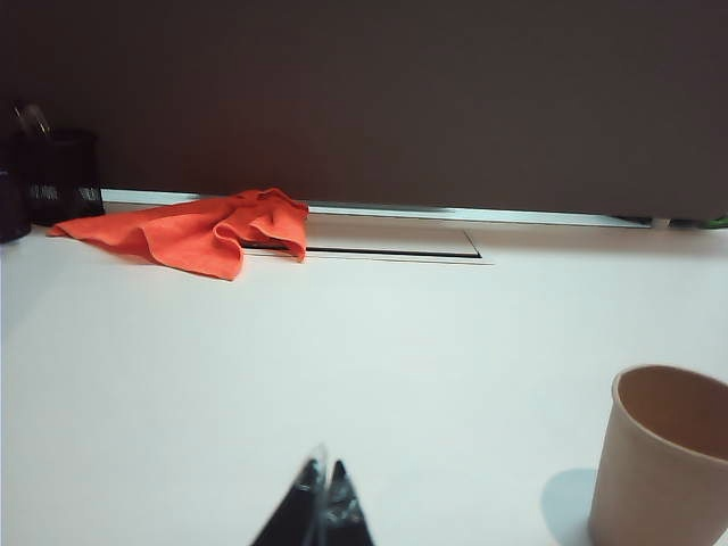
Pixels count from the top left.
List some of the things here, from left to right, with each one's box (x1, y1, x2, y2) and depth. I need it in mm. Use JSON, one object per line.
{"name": "black mesh pen holder", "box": [11, 129, 105, 225], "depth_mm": 595}
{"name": "red cloth", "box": [48, 189, 308, 280], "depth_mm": 587}
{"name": "brown paper cup", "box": [589, 365, 728, 546], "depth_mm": 228}

